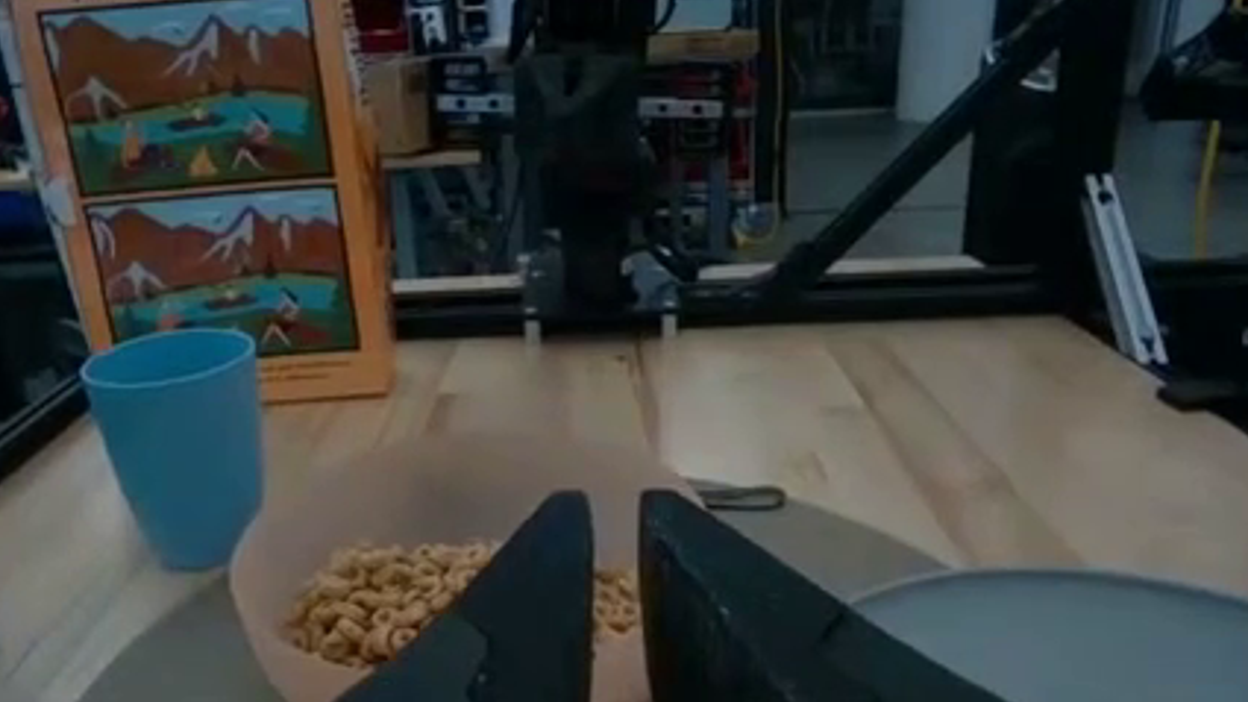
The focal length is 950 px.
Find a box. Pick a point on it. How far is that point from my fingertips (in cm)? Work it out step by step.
Where the fingertips would meet: pixel (632, 541), depth ~ 11.0 cm
Box: pixel (180, 19), depth ~ 59.8 cm
Ahead = object depth - fingertip depth = 59.8 - 11.0 = 48.8 cm
Right of the fingertips ~ -24.0 cm
Down from the fingertips ~ -24.4 cm
Distance = sqrt(ahead**2 + right**2 + down**2) = sqrt(48.8**2 + (-24.0)**2 + (-24.4)**2) = 59.6 cm
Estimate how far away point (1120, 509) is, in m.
0.474
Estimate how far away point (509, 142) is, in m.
0.608
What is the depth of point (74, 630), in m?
0.428
